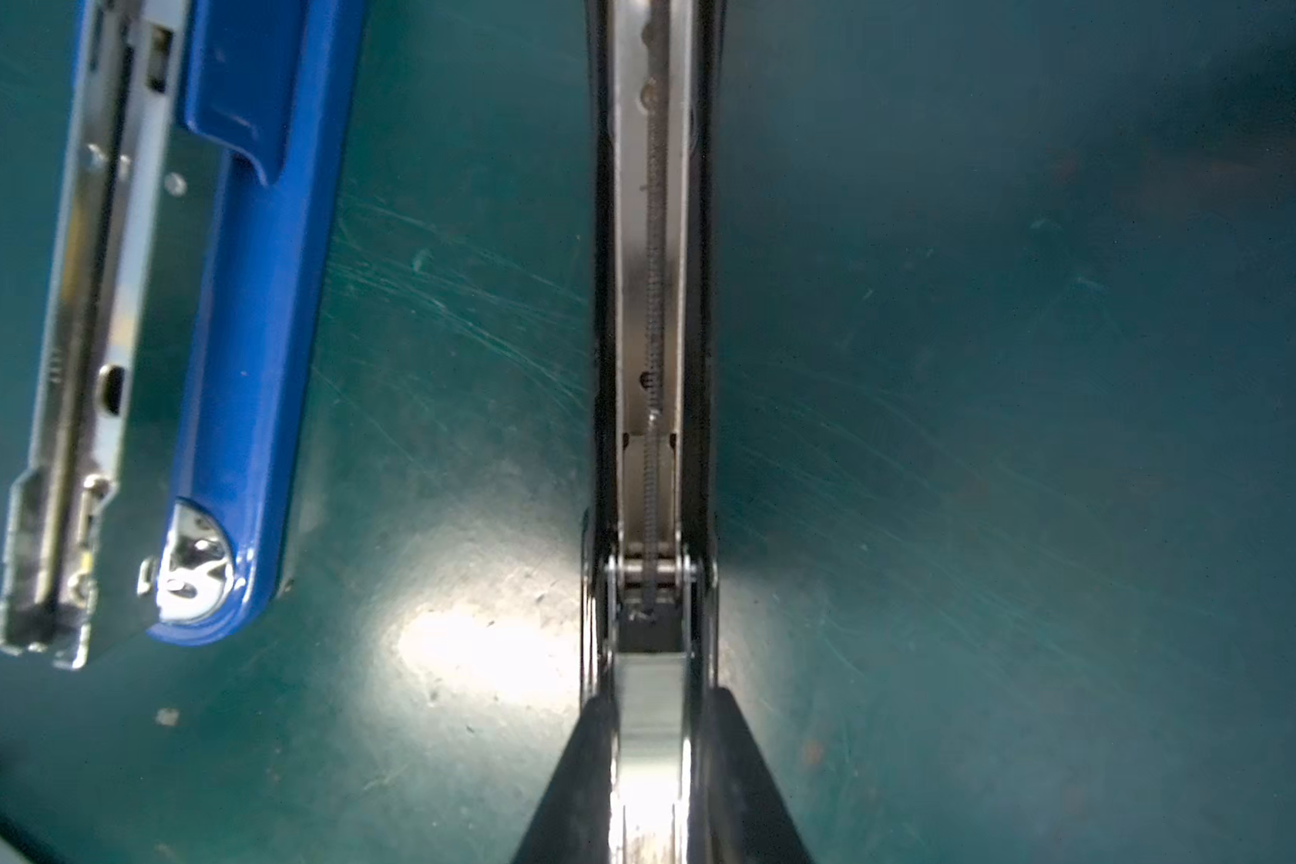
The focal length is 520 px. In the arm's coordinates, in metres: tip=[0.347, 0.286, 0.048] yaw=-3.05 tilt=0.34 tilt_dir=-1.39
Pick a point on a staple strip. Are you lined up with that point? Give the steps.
Staple strip: pixel (649, 801)
Going straight down, the gripper lands at: (643, 719)
Offset right in the picture ~ 0.001 m
Offset up in the picture ~ -0.010 m
Picture right, in the arm's axes = (cos(yaw), sin(yaw)) = (cos(-3.05), sin(-3.05)) = (-0.996, -0.091)
Picture up, in the arm's axes = (-sin(yaw), cos(yaw)) = (0.091, -0.996)
Move = offset right * picture right + offset up * picture up = 0.001 * (-0.996, -0.091) + (-0.010) * (0.091, -0.996) = (-0.002, 0.010) m
Target = tip + move = (0.347, 0.286) + (-0.002, 0.010) = (0.345, 0.296) m
Distance to move = sqrt((-0.002)**2 + 0.010**2) = 0.010 m
Lined up (within 0.02 m)? 0.010 < 0.02, so yes
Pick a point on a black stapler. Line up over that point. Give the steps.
Black stapler: pixel (657, 320)
Going straight down, the gripper lands at: (643, 719)
Offset right in the picture ~ 0.002 m
Offset up in the picture ~ 0.067 m
Picture right, in the arm's axes = (cos(yaw), sin(yaw)) = (cos(-3.05), sin(-3.05)) = (-0.996, -0.091)
Picture up, in the arm's axes = (-sin(yaw), cos(yaw)) = (0.091, -0.996)
Move = offset right * picture right + offset up * picture up = 0.002 * (-0.996, -0.091) + 0.067 * (0.091, -0.996) = (0.004, -0.067) m
Target = tip + move = (0.347, 0.286) + (0.004, -0.067) = (0.351, 0.219) m
Distance to move = sqrt(0.004**2 + (-0.067)**2) = 0.067 m
Already lined up (within 0.02 m)? 0.067 >= 0.02, so no
